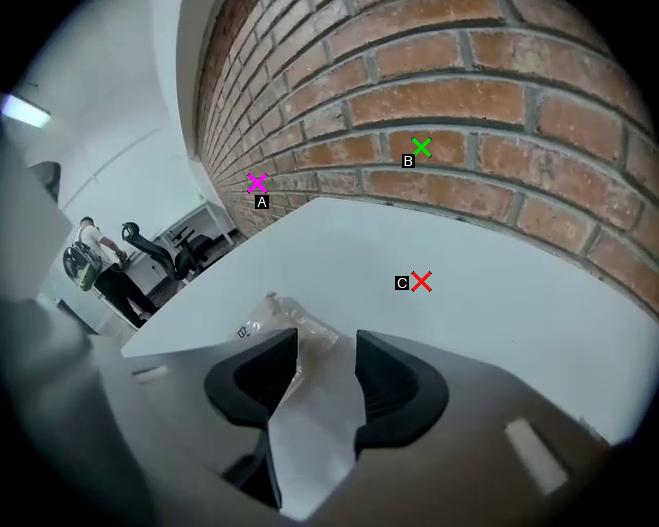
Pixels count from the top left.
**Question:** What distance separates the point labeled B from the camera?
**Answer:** 155 mm

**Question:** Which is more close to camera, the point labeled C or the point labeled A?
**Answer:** the point labeled C

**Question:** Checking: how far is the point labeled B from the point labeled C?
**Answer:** 169 mm

